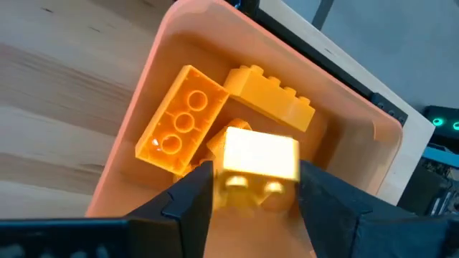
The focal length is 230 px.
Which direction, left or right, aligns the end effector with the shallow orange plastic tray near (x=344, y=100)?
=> right
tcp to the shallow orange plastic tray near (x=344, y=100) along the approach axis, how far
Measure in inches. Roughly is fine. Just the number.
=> 3
